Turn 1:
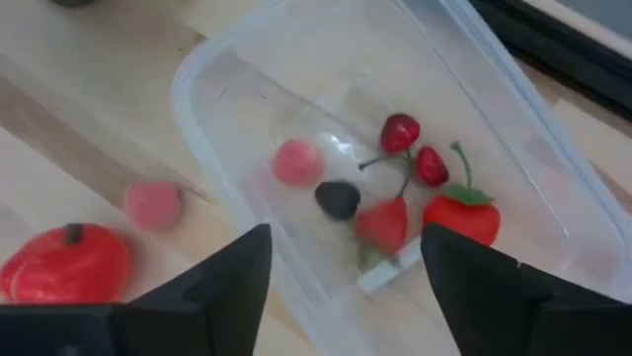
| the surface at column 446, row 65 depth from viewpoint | 20.9cm |
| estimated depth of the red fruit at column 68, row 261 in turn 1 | 16.9cm |
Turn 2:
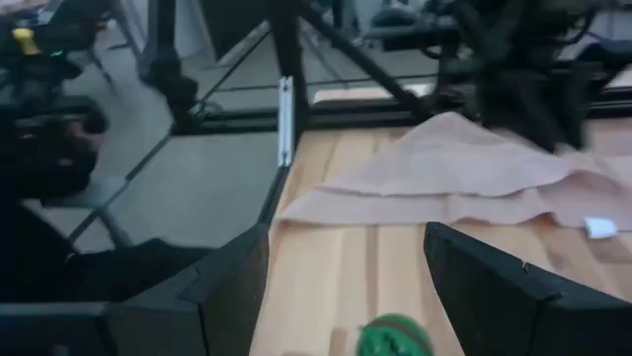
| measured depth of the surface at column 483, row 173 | 44.0cm |
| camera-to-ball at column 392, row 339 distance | 23.6cm |
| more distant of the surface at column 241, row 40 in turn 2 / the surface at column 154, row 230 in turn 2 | The surface at column 241, row 40 in turn 2 |
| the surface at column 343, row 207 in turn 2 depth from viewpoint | 43.0cm |
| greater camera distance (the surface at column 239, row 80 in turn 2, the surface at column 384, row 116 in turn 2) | The surface at column 239, row 80 in turn 2 |
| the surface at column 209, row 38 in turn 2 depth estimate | 348.5cm |
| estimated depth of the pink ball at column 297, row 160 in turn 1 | 20.6cm |
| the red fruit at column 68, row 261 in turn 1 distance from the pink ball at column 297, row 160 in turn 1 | 13.8cm |
